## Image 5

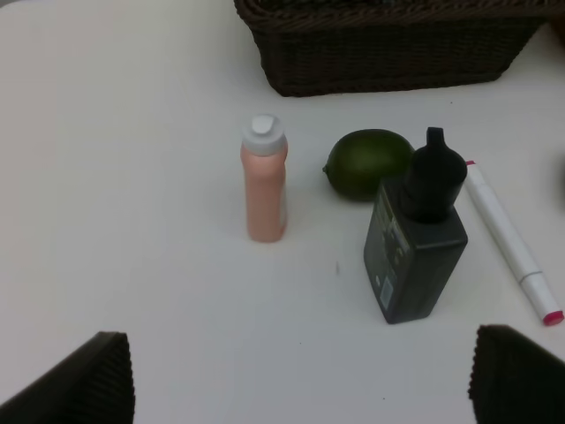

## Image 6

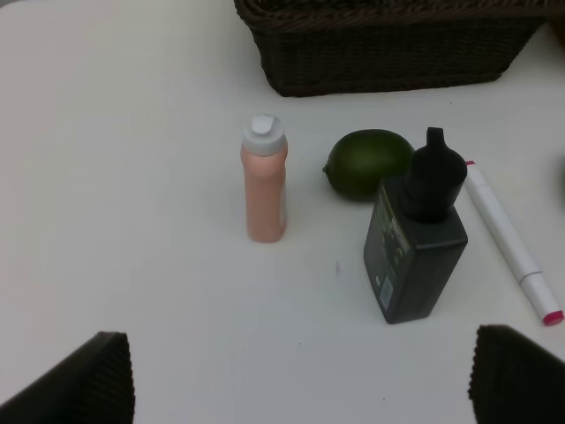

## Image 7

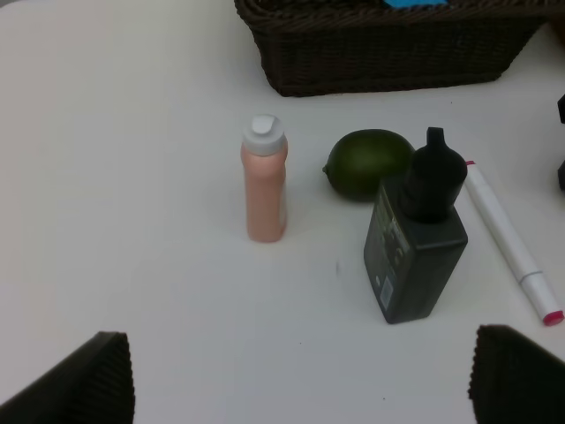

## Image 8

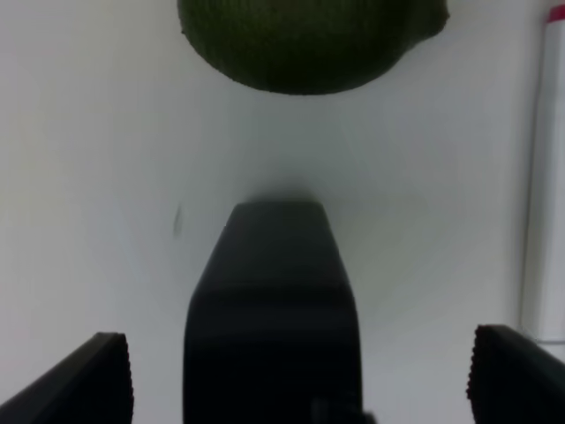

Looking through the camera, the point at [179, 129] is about 0.185 m away.
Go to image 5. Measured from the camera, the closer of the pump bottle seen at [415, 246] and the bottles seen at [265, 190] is the pump bottle.
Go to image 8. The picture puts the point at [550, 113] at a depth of 0.177 m.
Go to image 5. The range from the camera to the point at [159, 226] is 0.446 m.
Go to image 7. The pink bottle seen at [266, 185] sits 0.377 m from the camera.
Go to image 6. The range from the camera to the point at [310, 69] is 0.507 m.
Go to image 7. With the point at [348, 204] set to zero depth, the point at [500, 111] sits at 0.072 m.
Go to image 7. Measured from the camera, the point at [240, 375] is 0.370 m away.
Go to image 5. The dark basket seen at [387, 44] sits 0.488 m from the camera.
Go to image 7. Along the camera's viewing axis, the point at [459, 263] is 0.428 m out.
